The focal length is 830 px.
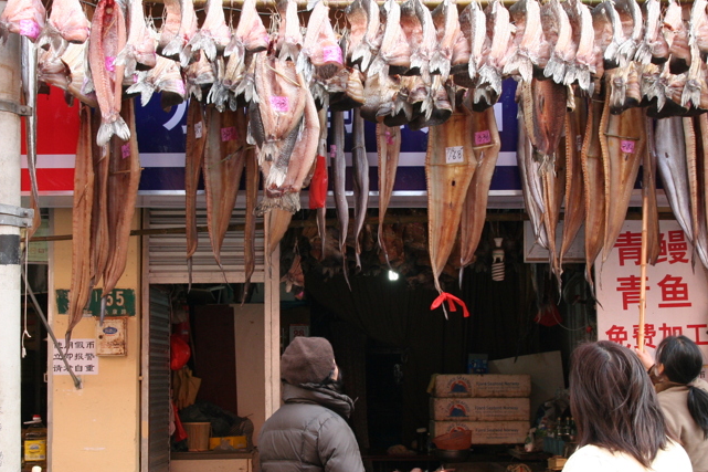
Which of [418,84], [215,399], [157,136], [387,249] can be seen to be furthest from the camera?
[215,399]

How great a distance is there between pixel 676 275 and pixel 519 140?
1.62 meters

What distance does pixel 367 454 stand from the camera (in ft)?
31.9

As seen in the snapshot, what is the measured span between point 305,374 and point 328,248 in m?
2.77

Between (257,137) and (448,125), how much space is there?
1.38m

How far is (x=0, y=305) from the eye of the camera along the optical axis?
4018 mm

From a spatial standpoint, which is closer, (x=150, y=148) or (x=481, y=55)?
(x=481, y=55)

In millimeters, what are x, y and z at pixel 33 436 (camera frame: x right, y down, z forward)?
(-2486, 1551, 6373)

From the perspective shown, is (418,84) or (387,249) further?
(387,249)

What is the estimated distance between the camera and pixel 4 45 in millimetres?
4177

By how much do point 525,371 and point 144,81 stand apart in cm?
655

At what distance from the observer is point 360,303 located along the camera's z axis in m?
9.71

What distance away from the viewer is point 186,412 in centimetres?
788

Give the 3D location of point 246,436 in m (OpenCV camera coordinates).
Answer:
(-1.04, 1.94, 7.98)

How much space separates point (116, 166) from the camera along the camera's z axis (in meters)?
5.32

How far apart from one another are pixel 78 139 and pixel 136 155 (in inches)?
14.7

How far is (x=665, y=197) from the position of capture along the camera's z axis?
6.04m

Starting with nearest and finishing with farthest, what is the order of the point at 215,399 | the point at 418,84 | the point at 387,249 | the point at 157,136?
the point at 418,84 < the point at 157,136 < the point at 387,249 < the point at 215,399

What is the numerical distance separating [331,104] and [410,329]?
5438mm

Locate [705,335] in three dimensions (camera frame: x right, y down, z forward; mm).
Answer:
(2531, 718, 6023)

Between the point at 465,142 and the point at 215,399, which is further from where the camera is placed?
the point at 215,399

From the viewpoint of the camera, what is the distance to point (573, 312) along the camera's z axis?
318 inches

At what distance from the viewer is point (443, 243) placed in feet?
17.8
